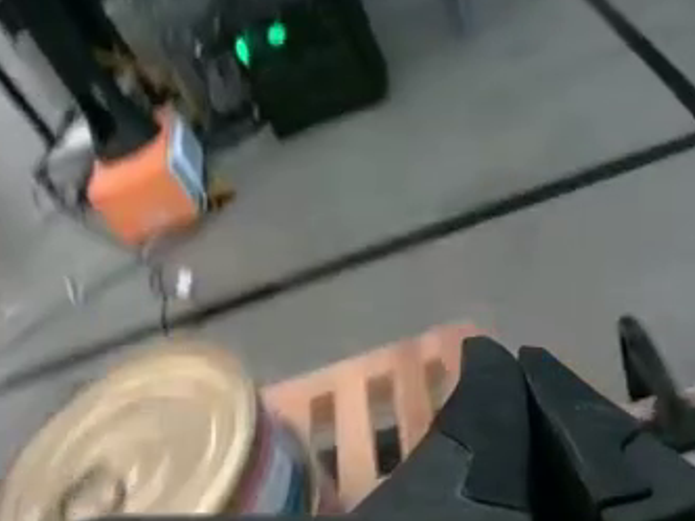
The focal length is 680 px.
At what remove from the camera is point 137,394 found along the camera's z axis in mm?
229

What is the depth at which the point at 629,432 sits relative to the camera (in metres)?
0.069

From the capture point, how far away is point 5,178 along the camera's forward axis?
10.660 feet

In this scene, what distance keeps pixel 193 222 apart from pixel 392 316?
98.4cm

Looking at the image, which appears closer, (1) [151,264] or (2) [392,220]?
(2) [392,220]

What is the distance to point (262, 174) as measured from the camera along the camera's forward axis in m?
2.476

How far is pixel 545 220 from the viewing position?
5.675ft

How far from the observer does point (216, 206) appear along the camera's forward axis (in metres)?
2.424

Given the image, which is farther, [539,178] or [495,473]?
[539,178]

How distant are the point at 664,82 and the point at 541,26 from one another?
2.311 feet

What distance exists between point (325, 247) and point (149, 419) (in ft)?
5.895

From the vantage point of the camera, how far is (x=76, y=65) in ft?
7.482

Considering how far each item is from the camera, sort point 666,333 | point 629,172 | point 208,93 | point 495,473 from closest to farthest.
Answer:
1. point 495,473
2. point 666,333
3. point 629,172
4. point 208,93

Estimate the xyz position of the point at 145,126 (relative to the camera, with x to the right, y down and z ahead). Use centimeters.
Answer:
(-69.3, -47.1, 247.7)

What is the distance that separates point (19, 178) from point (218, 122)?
3.414ft

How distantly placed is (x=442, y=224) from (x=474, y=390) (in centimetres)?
181.8

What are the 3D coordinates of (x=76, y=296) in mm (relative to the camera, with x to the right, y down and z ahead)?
(-857, 114, 2315)

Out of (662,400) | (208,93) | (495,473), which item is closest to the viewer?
(495,473)

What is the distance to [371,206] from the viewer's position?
2078 millimetres

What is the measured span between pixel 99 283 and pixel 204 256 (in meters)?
0.373

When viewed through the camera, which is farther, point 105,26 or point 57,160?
point 57,160

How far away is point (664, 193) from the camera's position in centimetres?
162.9

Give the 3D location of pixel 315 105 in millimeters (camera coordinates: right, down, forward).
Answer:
(-110, -578, 2538)
